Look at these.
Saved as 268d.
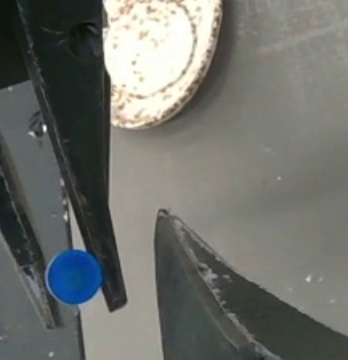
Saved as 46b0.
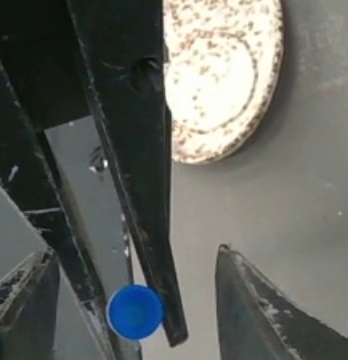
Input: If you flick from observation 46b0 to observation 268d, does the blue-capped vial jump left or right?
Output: left
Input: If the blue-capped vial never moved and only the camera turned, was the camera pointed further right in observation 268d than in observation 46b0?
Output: yes
